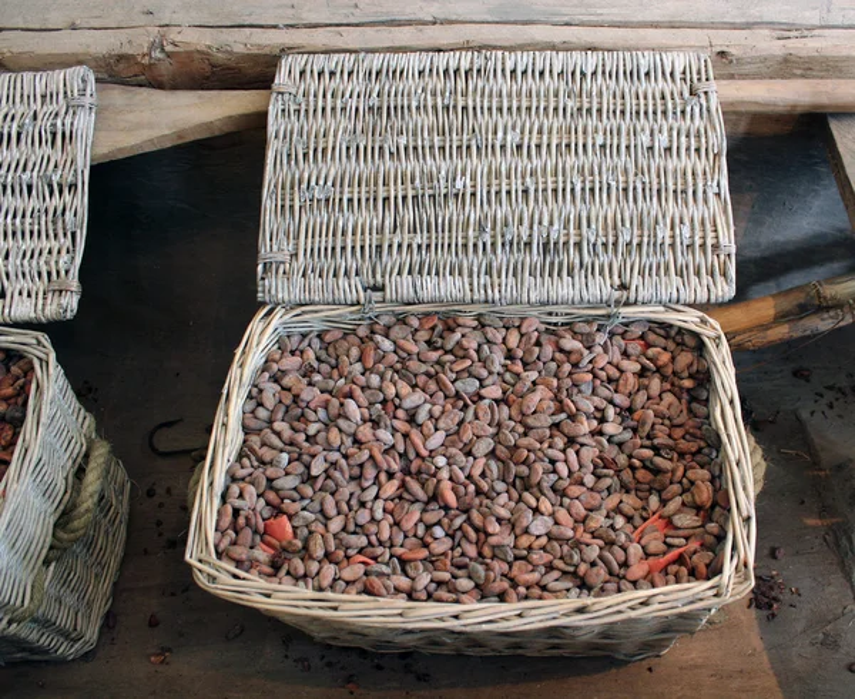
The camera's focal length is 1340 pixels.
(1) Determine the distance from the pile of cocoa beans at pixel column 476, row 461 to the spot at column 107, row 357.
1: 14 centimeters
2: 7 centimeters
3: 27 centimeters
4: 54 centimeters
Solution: 4
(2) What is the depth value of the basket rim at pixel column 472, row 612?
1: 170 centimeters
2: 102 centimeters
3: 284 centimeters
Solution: 2
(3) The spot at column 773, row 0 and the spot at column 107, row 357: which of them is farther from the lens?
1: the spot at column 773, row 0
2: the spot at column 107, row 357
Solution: 2
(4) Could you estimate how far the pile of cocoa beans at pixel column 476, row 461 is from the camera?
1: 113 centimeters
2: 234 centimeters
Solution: 1
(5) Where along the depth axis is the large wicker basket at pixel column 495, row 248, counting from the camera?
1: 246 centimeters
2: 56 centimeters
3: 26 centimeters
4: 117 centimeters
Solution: 4
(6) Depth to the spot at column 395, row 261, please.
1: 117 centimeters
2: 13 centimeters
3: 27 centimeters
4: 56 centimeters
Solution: 1
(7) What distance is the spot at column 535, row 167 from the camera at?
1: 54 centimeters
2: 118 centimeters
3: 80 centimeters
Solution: 2
